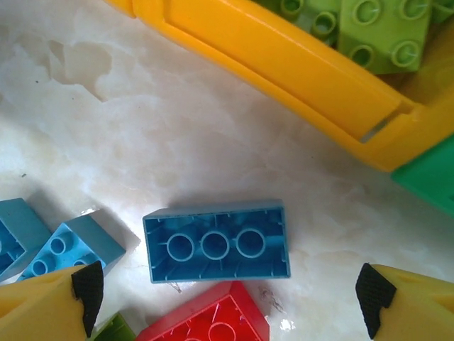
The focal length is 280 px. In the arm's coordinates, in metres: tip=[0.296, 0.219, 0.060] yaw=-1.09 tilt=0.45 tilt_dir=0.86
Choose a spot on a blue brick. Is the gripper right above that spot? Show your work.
Blue brick: at (232, 241)
Where the gripper would land: (240, 251)
Error right in the picture ≈ -0.005 m
Error up in the picture ≈ 0.003 m
Picture right, in the arm's axes = (cos(yaw), sin(yaw)) = (cos(-1.09), sin(-1.09)) = (0.462, -0.887)
Picture up, in the arm's axes = (-sin(yaw), cos(yaw)) = (0.887, 0.462)
Move = error right × picture right + error up × picture up = -0.005 × (0.462, -0.887) + 0.003 × (0.887, 0.462) = (0.000, 0.006) m
New position = tip + move = (0.296, 0.219) + (0.000, 0.006) = (0.296, 0.225) m
Length of the move = √(0.000² + 0.006²) = 0.006 m
Lined up (within 0.02 m)? 0.006 < 0.02, so yes
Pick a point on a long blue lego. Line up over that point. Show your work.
Long blue lego: at (24, 234)
Where the gripper would land: (240, 251)
Error right in the picture ≈ -0.114 m
Error up in the picture ≈ 0.003 m
Picture right, in the arm's axes = (cos(yaw), sin(yaw)) = (cos(-1.09), sin(-1.09)) = (0.462, -0.887)
Picture up, in the arm's axes = (-sin(yaw), cos(yaw)) = (0.887, 0.462)
Move = error right × picture right + error up × picture up = -0.114 × (0.462, -0.887) + 0.003 × (0.887, 0.462) = (-0.050, 0.103) m
New position = tip + move = (0.296, 0.219) + (-0.050, 0.103) = (0.246, 0.322) m
Length of the move = √((-0.050)² + 0.103²) = 0.114 m
Already lined up (within 0.02 m)? 0.114 ≥ 0.02, so no
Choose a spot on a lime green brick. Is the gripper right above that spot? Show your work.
Lime green brick: at (384, 32)
Where the gripper would land: (240, 251)
Error right in the picture ≈ 0.057 m
Error up in the picture ≈ 0.089 m
Picture right, in the arm's axes = (cos(yaw), sin(yaw)) = (cos(-1.09), sin(-1.09)) = (0.462, -0.887)
Picture up, in the arm's axes = (-sin(yaw), cos(yaw)) = (0.887, 0.462)
Move = error right × picture right + error up × picture up = 0.057 × (0.462, -0.887) + 0.089 × (0.887, 0.462) = (0.105, -0.009) m
New position = tip + move = (0.296, 0.219) + (0.105, -0.009) = (0.401, 0.210) m
Length of the move = √(0.105² + (-0.009)²) = 0.105 m
Lined up (within 0.02 m)? 0.105 ≥ 0.02, so no
